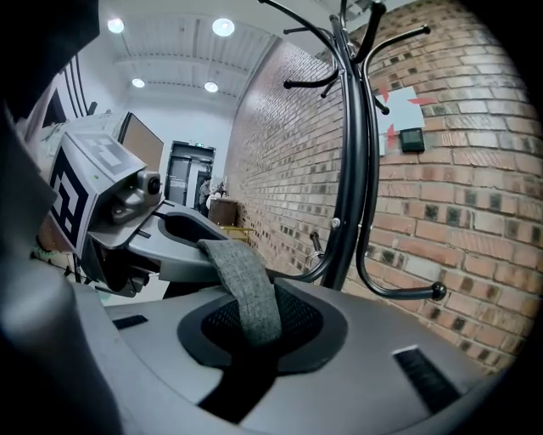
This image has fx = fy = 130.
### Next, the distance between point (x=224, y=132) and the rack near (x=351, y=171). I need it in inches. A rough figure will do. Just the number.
237

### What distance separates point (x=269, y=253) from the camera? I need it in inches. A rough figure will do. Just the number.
43

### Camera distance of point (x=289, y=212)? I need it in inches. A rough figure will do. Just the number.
35

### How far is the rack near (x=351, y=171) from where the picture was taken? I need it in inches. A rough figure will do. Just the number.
5

